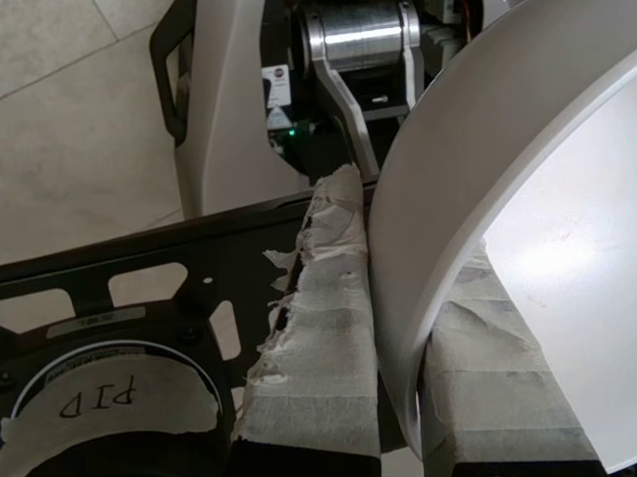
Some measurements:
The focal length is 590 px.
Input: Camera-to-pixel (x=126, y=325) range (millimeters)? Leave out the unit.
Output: 244
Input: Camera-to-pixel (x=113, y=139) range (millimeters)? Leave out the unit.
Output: 1028
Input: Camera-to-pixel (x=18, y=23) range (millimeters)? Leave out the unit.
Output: 880
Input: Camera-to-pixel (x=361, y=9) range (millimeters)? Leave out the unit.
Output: 812
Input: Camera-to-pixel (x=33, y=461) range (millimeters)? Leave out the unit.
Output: 191
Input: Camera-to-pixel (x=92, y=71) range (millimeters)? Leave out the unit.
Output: 948
